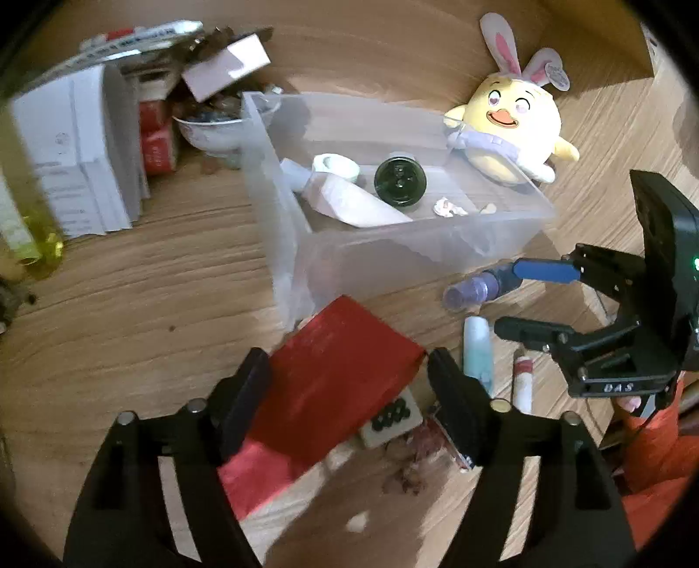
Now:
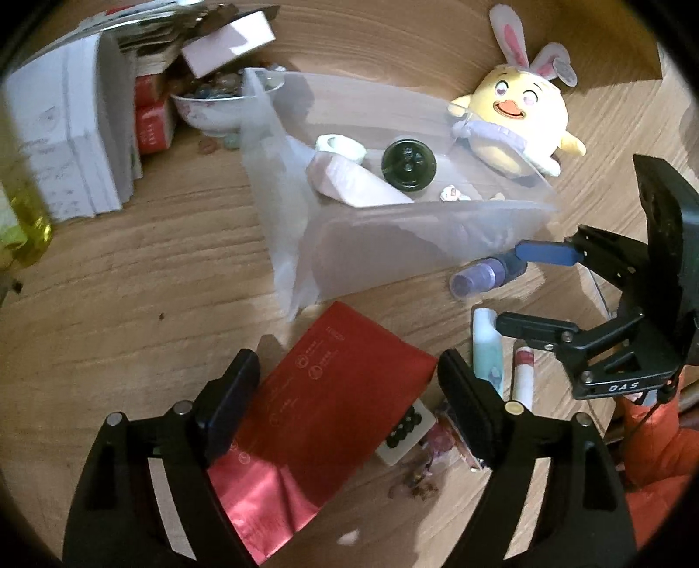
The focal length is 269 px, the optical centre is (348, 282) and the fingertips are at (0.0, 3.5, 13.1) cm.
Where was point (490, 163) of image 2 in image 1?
[485, 172]
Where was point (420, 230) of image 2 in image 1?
[413, 244]
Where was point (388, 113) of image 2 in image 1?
[384, 128]
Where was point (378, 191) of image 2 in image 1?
[371, 208]
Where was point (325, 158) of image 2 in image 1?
[320, 178]
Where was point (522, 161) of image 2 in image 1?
[515, 170]
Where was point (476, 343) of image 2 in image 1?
[466, 349]
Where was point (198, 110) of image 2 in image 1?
[200, 133]
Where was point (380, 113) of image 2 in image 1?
[376, 128]
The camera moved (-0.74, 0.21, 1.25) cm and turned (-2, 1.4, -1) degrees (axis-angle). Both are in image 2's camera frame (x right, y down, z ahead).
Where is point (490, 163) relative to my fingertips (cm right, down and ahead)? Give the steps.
Same point in image 1: (485, 172)
Lens distortion: too large to triangulate
Depth ≈ 25.7 cm
Right of the camera ≈ 16.3 cm
Down from the camera ≈ -13.7 cm
From the fingertips = (right, down, depth) − fingertips = (16.3, -13.7, 25.7) − (0.0, 3.5, 13.1) = (16.3, -17.2, 12.6) cm
Between the fingers? no
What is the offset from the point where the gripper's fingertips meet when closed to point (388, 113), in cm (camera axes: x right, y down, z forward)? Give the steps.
Same point in image 1: (384, 128)
Lens distortion: too large to triangulate
Depth ≈ 22.0 cm
Right of the camera ≈ 3.8 cm
Down from the camera ≈ -16.3 cm
From the fingertips = (right, down, depth) − fingertips = (3.8, -16.3, 22.0) − (0.0, 3.5, 13.1) = (3.8, -19.8, 8.9) cm
Between the fingers? no
